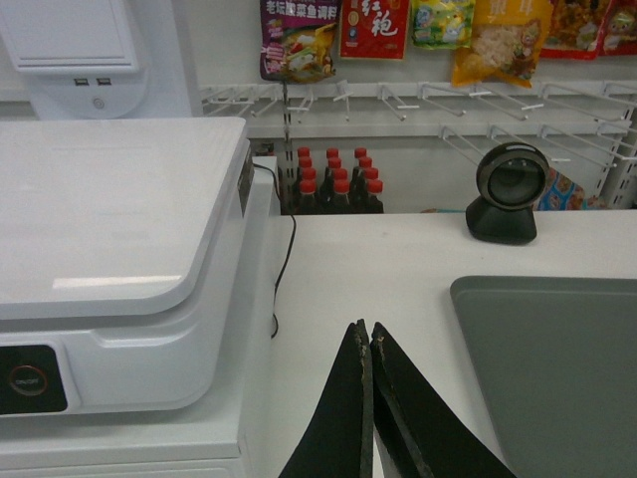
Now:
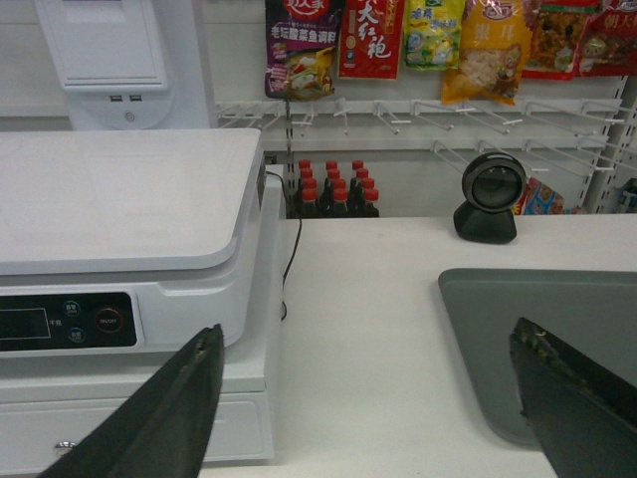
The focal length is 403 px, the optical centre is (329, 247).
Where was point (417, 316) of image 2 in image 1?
[426, 333]
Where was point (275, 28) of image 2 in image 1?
[270, 3]
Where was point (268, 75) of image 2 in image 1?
[263, 55]
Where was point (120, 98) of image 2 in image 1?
[86, 81]
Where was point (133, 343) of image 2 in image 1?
[64, 407]
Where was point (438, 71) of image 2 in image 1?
[448, 50]
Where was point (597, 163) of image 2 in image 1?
[618, 150]
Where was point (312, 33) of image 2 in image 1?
[310, 8]
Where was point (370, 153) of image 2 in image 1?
[374, 140]
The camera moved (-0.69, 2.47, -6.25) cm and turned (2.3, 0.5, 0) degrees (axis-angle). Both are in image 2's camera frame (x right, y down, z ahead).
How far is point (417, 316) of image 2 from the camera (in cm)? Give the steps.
Match in image 1: (426, 333)
Lens distortion: small
With the camera's turn undone = (426, 333) rotated by (-2.3, -0.5, 0) degrees = (423, 350)
Parallax in y = 350 - 316 = 34 px
Pixels from centre = 350 - 247 = 103 px
Depth = (focal length × move down - pixels from centre × move ahead) / parallax = (403 × 2.47 - 103 × (-6.25)) / 34 = (995.41 - (-643.75)) / 34 = 1639.16 / 34 = 48.2 cm
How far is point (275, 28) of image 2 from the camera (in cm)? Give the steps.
Match in image 1: (270, 3)
Lens distortion: small
With the camera's turn undone = (270, 3) rotated by (-2.3, -0.5, 0) degrees = (268, 24)
Parallax in x = 268 - 275 = -7 px, too small to triangulate
Depth ≈ 91.5 cm
